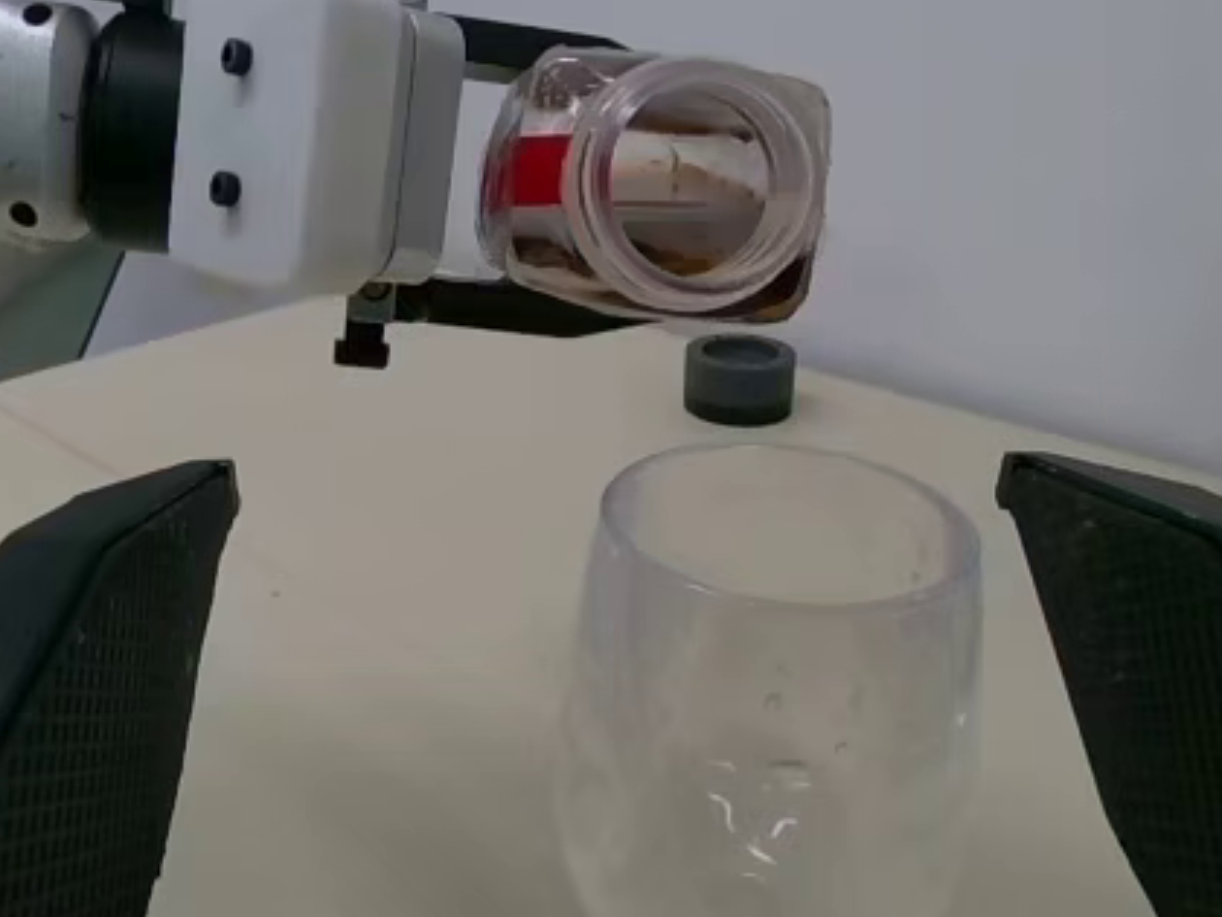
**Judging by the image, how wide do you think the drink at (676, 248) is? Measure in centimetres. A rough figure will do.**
5 cm

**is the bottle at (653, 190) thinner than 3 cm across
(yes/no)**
no

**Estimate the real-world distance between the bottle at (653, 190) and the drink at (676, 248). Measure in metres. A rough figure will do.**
0.01 m

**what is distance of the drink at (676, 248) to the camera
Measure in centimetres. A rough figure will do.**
18 cm

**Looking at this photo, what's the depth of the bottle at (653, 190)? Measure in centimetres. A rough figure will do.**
18 cm

